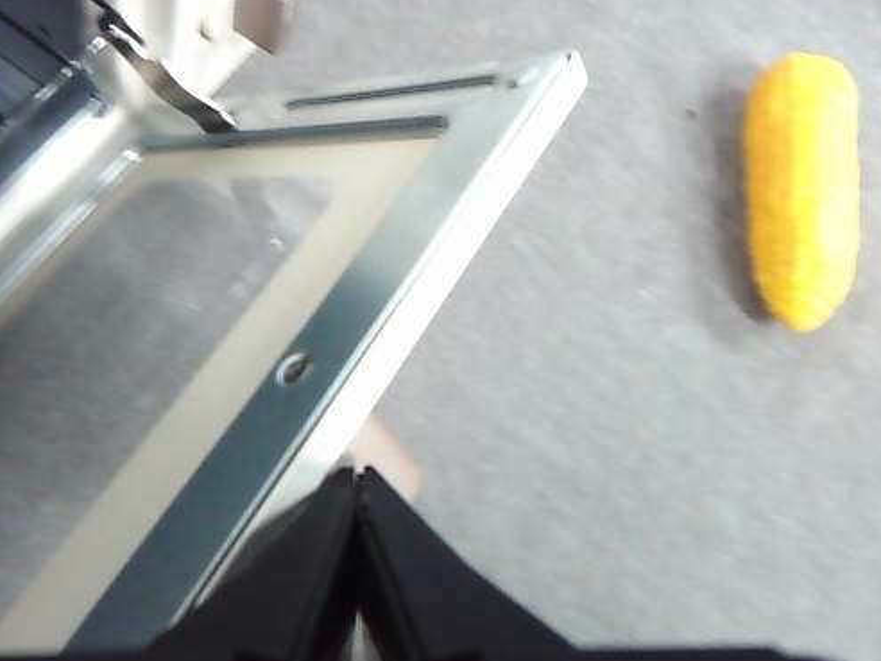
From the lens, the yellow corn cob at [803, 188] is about 34.7 centimeters away.
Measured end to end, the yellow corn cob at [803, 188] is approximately 13.0 centimeters.
